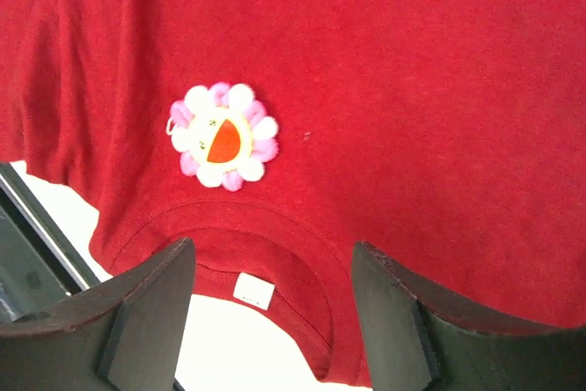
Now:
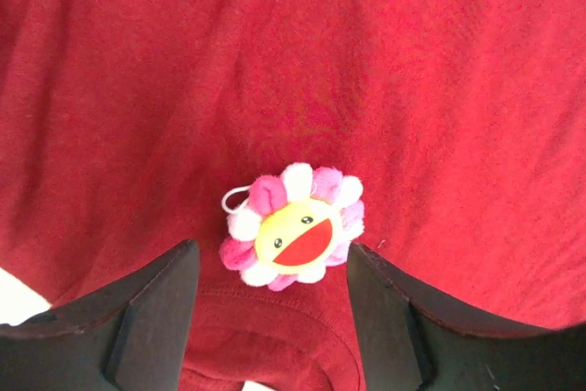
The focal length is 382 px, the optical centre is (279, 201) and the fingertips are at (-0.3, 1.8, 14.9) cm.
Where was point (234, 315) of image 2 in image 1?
[212, 216]
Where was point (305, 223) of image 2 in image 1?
[212, 126]
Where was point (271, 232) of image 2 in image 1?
[194, 138]
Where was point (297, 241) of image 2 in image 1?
[216, 141]
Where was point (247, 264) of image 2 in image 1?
[194, 168]
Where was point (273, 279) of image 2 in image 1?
[223, 179]
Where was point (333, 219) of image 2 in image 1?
[232, 119]
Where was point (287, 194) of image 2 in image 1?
[188, 108]
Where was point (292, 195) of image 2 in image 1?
[192, 108]
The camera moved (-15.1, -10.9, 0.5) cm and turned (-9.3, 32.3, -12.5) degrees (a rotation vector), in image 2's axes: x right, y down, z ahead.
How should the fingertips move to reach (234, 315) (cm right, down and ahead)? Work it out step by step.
Same point in image 1: (212, 216)
Lens distortion: small
Without the rotation = (212, 216) rotated by (9.3, -32.3, 12.5) degrees = (-63, 97)
Shift in x = -63 − 234 = -297 px
Pixels from centre = -63 − 279 = -342 px
Depth = (focal length × move right − pixels from centre × move ahead) ÷ shift = (382 × (-15.1) − (-342) × 0.5) ÷ (-297) = (-5768.2 − (-171)) ÷ (-297) = -5597.2 ÷ (-297) = 18.8 cm
Right of the camera = (x − centre x) × depth ÷ focal length = (234 − 279) × 18.8 ÷ 382 = -2.2 cm
Down from the camera = (y − centre y) × depth ÷ focal length = (315 − 201) × 18.8 ÷ 382 = 5.6 cm
Offset = (right, down, depth) − fingertips = (-2.2, 5.6, 18.8) − (-0.3, 1.8, 14.9) = (-1.9, 3.8, 3.9) cm
Would closing now pinch that exact spot? no
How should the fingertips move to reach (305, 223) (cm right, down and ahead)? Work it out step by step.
Same point in image 1: (212, 126)
Lens distortion: small
Without the rotation = (212, 126) rotated by (9.3, -32.3, 12.5) degrees = (-43, -27)
Shift in x = -43 − 305 = -348 px
Pixels from centre = -43 − 279 = -322 px
Depth = (focal length × move right − pixels from centre × move ahead) ÷ shift = (382 × (-15.1) − (-322) × 0.5) ÷ (-348) = (-5768.2 − (-161)) ÷ (-348) = -5607.2 ÷ (-348) = 16.1 cm
Right of the camera = (x − centre x) × depth ÷ focal length = (305 − 279) × 16.1 ÷ 382 = 1.1 cm
Down from the camera = (y − centre y) × depth ÷ focal length = (223 − 201) × 16.1 ÷ 382 = 0.9 cm
Offset = (right, down, depth) − fingertips = (1.1, 0.9, 16.1) − (-0.3, 1.8, 14.9) = (1.4, -0.9, 1.2) cm
Would closing now pinch that exact spot? maybe
